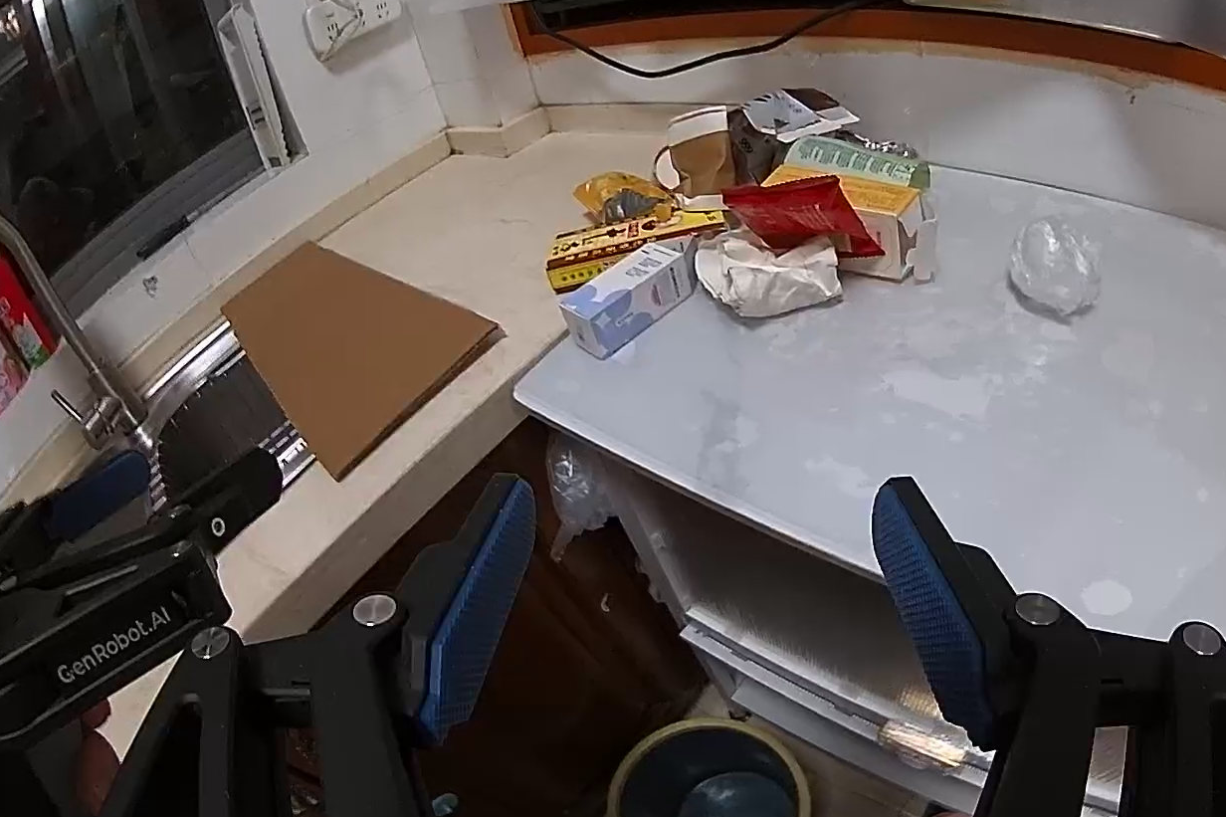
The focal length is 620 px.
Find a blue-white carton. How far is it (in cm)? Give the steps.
Pixel: (630, 297)
Opposite edges: (615, 265), (652, 324)
Apparent size = sqrt((652 - 615)**2 + (324 - 265)**2) = 70 px
Real size ~ 4.7 cm
Distance = focal length * real size / apparent size = 620 * 4.7 / 70 = 41.6 cm
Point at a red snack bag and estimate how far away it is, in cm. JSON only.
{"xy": [799, 214], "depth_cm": 36.1}
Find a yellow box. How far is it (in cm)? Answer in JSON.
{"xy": [625, 244], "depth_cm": 45.5}
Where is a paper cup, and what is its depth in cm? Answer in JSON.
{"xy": [702, 149], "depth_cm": 46.4}
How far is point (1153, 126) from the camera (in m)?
0.371
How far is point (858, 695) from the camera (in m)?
0.447
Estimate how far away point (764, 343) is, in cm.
38.2
